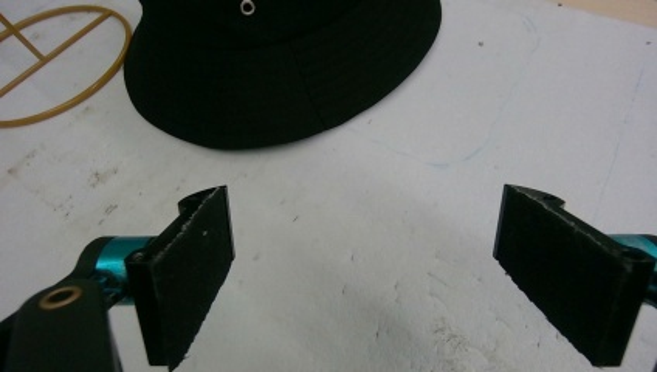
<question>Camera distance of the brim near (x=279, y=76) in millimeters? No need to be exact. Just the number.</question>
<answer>227</answer>
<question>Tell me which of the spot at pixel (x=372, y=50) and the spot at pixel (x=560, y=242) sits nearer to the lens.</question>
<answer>spot at pixel (x=560, y=242)</answer>
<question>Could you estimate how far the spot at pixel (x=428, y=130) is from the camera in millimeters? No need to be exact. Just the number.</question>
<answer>226</answer>
